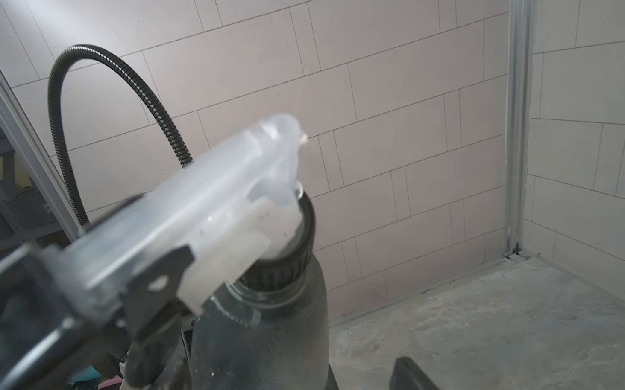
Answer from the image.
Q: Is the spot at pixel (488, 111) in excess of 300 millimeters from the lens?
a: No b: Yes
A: b
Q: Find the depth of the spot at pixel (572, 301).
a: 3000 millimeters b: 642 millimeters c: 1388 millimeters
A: b
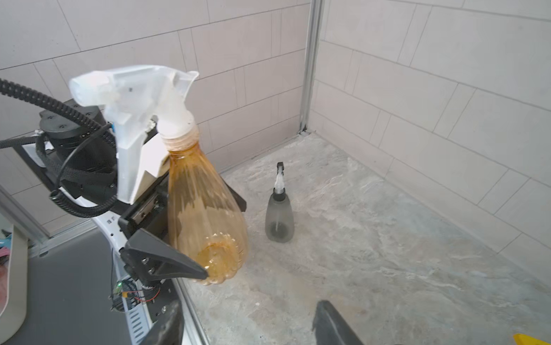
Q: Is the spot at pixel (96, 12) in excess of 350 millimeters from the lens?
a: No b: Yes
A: b
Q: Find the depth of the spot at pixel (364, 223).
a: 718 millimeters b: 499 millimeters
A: a
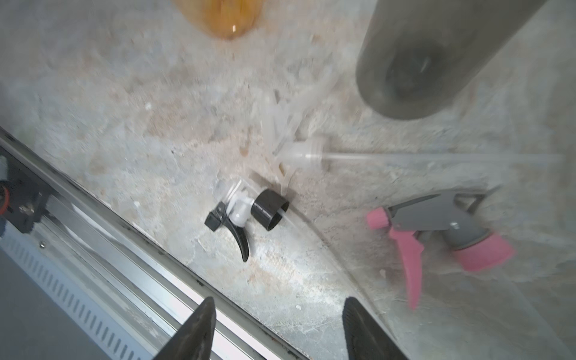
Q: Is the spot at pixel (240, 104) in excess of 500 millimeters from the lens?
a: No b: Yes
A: a
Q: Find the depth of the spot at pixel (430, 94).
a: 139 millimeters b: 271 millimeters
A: a
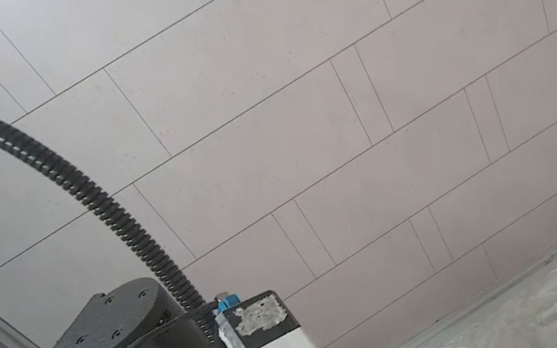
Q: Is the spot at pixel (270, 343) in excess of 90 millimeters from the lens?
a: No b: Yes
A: b
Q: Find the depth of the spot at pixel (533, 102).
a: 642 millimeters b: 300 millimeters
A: a
